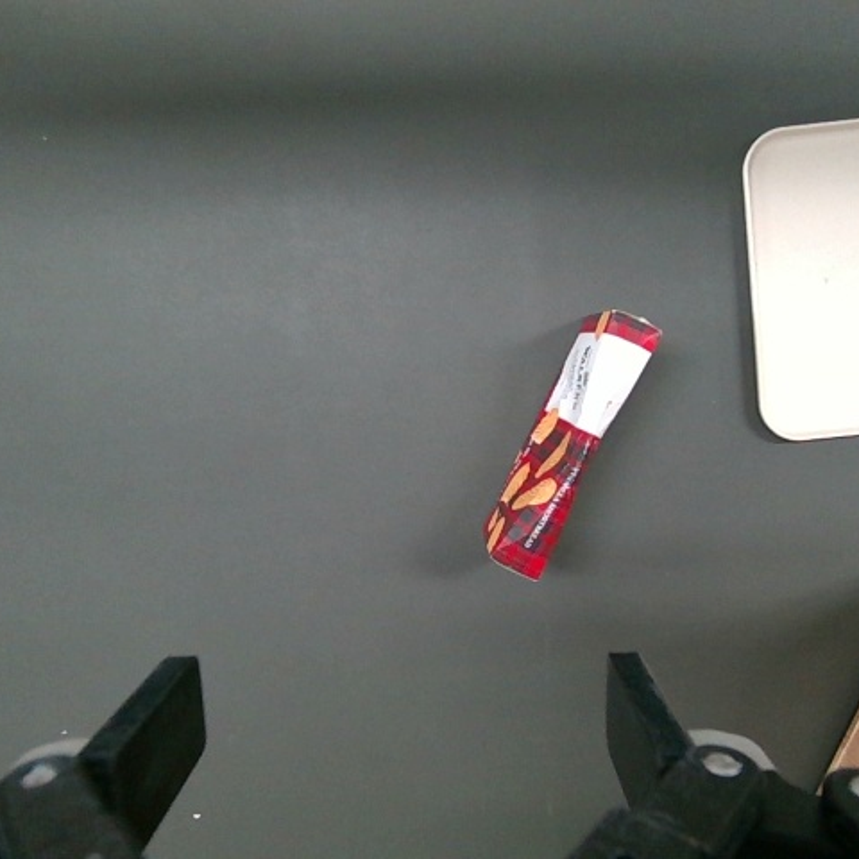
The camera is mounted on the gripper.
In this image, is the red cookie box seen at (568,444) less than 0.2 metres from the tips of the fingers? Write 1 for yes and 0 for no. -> 0
